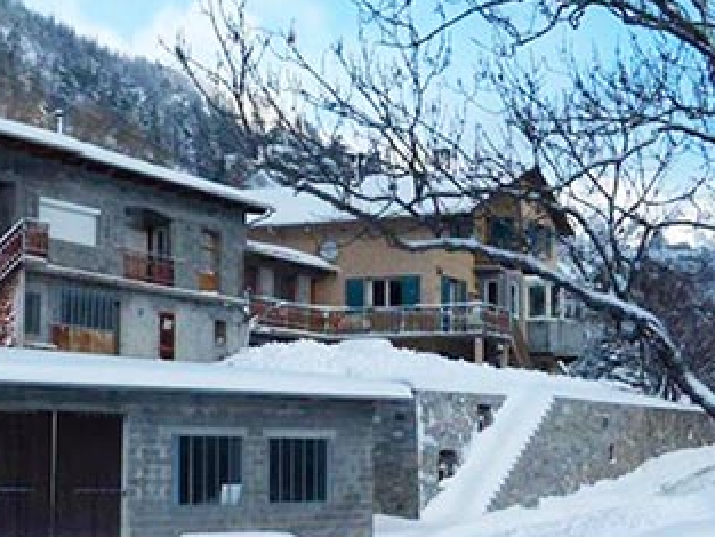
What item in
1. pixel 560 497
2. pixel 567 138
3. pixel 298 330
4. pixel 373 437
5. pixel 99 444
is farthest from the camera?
pixel 298 330

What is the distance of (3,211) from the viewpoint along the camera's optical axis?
108ft

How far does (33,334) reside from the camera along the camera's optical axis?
33009mm

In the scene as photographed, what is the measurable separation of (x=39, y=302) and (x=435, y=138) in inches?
964

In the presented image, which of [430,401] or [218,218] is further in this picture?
[218,218]

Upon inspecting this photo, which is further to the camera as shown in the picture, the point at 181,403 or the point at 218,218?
the point at 218,218

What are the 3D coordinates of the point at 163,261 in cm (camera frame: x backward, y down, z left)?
(-3811, -18, 511)

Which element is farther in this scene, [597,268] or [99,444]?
[99,444]

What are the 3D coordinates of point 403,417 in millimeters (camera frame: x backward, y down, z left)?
(-32156, 3270, -1001)

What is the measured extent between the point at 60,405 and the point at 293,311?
2202 cm

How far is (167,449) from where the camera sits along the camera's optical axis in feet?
81.7

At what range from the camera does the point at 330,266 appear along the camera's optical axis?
48.4 m

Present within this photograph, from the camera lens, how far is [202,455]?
25609 mm

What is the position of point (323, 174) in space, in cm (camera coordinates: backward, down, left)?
(-982, -63, 23)

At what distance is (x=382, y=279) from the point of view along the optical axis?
158 ft

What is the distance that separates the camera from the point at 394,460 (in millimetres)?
31959

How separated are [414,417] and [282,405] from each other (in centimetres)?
588

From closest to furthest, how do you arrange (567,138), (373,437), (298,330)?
(567,138) < (373,437) < (298,330)

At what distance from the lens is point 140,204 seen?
3753 centimetres

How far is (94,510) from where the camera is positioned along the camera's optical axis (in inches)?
948

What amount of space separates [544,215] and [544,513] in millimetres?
23323

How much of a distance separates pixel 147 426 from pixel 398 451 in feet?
28.6

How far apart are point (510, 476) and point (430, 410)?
2603mm
